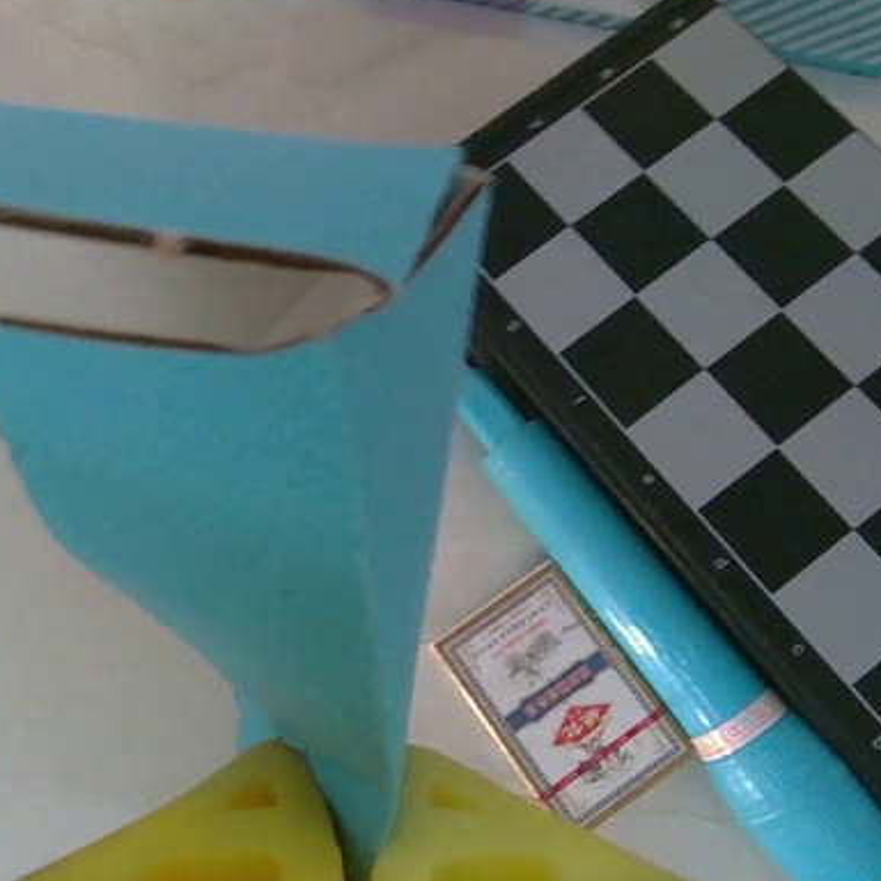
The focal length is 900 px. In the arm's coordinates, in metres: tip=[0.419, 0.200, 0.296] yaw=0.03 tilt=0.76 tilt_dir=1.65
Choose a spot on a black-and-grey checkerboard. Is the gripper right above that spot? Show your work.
Black-and-grey checkerboard: at (817, 391)
Where the gripper would land: (373, 760)
Gap right in the picture ≈ 0.173 m
Gap up in the picture ≈ 0.133 m
Picture right, in the arm's axes = (cos(yaw), sin(yaw)) = (cos(0.03), sin(0.03)) = (1.000, 0.030)
Picture up, in the arm's axes = (-sin(yaw), cos(yaw)) = (-0.030, 1.000)
Move = gap right × picture right + gap up × picture up = 0.173 × (1.000, 0.030) + 0.133 × (-0.030, 1.000) = (0.169, 0.138) m
New position = tip + move = (0.419, 0.200) + (0.169, 0.138) = (0.588, 0.338) m
Length of the move = √(0.169² + 0.138²) = 0.218 m
Lined up (within 0.02 m)? 0.218 ≥ 0.02, so no
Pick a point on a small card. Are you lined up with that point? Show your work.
Small card: at (588, 735)
Where the gripper would land: (373, 760)
Gap right in the picture ≈ 0.081 m
Gap up in the picture ≈ 0.008 m
Picture right, in the arm's axes = (cos(yaw), sin(yaw)) = (cos(0.03), sin(0.03)) = (1.000, 0.030)
Picture up, in the arm's axes = (-sin(yaw), cos(yaw)) = (-0.030, 1.000)
Move = gap right × picture right + gap up × picture up = 0.081 × (1.000, 0.030) + 0.008 × (-0.030, 1.000) = (0.081, 0.010) m
New position = tip + move = (0.419, 0.200) + (0.081, 0.010) = (0.500, 0.210) m
Length of the move = √(0.081² + 0.010²) = 0.082 m
Lined up (within 0.02 m)? 0.082 ≥ 0.02, so no
